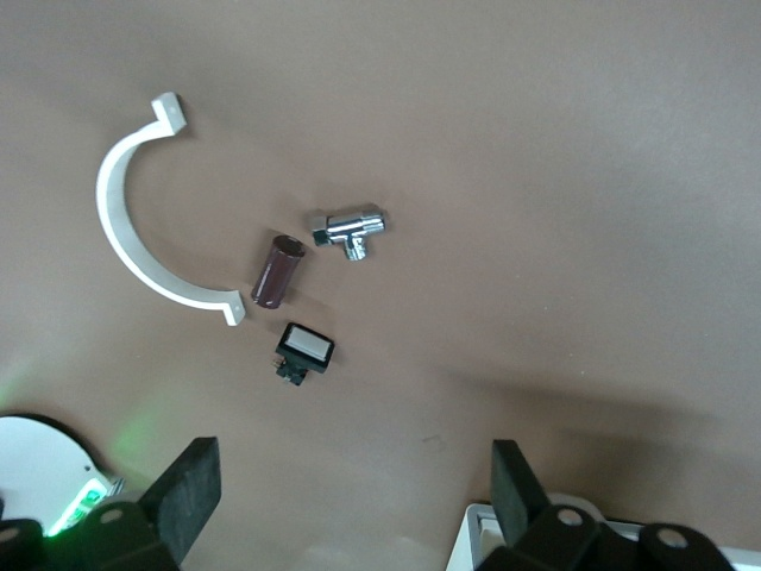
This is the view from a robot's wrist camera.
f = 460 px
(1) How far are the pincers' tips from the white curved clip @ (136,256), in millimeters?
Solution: 335
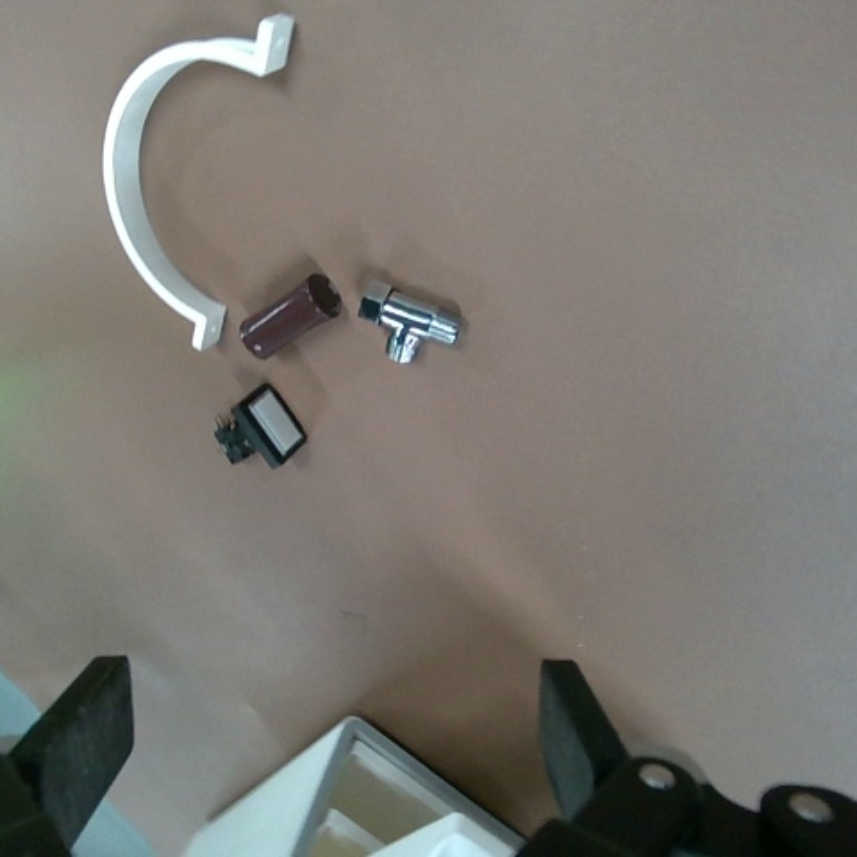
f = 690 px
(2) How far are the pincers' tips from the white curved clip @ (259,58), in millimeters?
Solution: 323
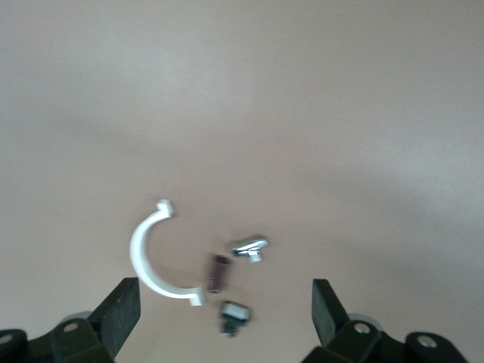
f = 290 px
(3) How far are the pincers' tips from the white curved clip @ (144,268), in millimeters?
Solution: 417
